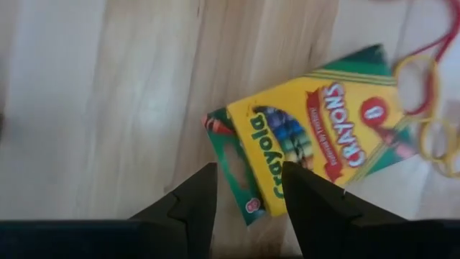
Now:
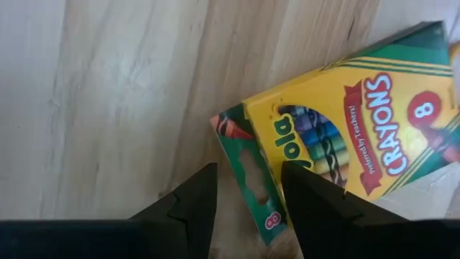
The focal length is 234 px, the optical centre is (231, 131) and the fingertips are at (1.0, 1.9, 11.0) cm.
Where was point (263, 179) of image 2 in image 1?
[244, 167]
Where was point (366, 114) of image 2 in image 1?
[325, 114]
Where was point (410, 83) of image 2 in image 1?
[360, 91]
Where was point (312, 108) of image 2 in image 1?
[280, 108]
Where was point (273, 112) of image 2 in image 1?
[249, 111]
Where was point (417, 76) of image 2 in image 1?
[365, 85]
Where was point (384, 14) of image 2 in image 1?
[337, 40]
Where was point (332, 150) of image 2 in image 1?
[299, 144]
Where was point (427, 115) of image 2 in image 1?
[377, 117]
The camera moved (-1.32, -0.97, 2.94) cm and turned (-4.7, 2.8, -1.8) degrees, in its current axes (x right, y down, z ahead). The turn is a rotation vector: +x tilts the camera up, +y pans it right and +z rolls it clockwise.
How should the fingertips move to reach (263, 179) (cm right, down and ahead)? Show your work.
Match in image 1: (244, 167)
Lens distortion: small
With the camera's turn undone = (244, 167) rotated by (4.7, -2.8, 1.8) degrees = (232, 148)
Shift in x = 232 − 263 = -31 px
Pixels from centre = 232 − 231 = 1 px
Depth = (focal length × move right − pixels from centre × move ahead) / shift = (234 × (-1.32) − 1 × 2.94) / (-31) = (-308.88 − 2.94) / (-31) = -311.82 / (-31) = 10.1 cm
Right of the camera = (x − centre x) × depth / focal length = (263 − 231) × 10.1 / 234 = 1.4 cm
Down from the camera = (y − centre y) × depth / focal length = (179 − 131) × 10.1 / 234 = 2.1 cm
Offset = (right, down, depth) − fingertips = (1.4, 2.1, 10.1) − (1.0, 1.9, 11.0) = (0.4, 0.2, -0.9) cm
If I closed now, would that point be between the fingertips? yes
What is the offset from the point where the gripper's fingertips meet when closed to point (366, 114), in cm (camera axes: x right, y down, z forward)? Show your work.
Match in image 1: (325, 114)
Lens distortion: small
With the camera's turn undone = (325, 114) rotated by (4.7, -2.8, 1.8) degrees = (313, 98)
Shift in x = 313 − 366 = -53 px
Pixels from centre = 313 − 231 = 82 px
Depth = (focal length × move right − pixels from centre × move ahead) / shift = (234 × (-1.32) − 82 × 2.94) / (-53) = (-308.88 − 241.08) / (-53) = -549.96 / (-53) = 10.4 cm
Right of the camera = (x − centre x) × depth / focal length = (366 − 231) × 10.4 / 234 = 6.0 cm
Down from the camera = (y − centre y) × depth / focal length = (114 − 131) × 10.4 / 234 = -0.8 cm
Offset = (right, down, depth) − fingertips = (6.0, -0.8, 10.4) − (1.0, 1.9, 11.0) = (5.0, -2.7, -0.6) cm
If I closed now, would that point be between the fingertips? no
